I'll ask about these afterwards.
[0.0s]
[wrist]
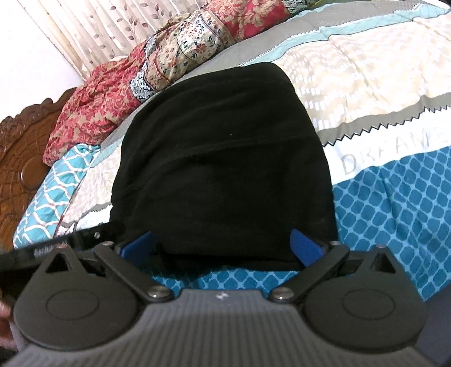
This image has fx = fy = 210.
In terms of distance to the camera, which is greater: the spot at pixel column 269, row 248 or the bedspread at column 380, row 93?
the bedspread at column 380, row 93
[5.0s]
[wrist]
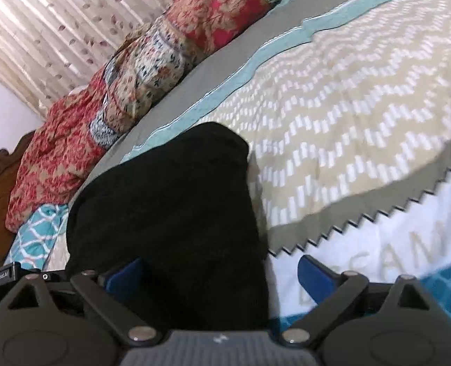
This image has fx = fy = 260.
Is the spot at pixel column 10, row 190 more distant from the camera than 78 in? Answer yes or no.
no
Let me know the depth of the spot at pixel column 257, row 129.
around 10.6 in
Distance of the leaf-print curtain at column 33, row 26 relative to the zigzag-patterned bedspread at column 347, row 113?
around 67.3 in
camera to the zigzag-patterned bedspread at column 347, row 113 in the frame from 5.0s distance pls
around 7.3 in
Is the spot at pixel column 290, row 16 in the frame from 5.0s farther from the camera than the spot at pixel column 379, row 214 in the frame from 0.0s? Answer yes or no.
yes
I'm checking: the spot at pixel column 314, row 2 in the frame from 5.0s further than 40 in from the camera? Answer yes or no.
no
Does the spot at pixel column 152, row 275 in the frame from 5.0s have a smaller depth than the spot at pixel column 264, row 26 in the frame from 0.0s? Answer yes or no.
yes
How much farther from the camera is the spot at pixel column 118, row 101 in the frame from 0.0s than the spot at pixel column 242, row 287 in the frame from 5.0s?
25.2 in
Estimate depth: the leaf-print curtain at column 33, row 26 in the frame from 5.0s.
around 39.3 in
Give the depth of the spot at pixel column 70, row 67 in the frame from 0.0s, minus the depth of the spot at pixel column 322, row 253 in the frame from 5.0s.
41.5 in
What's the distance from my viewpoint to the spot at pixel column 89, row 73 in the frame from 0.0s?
around 50.2 in
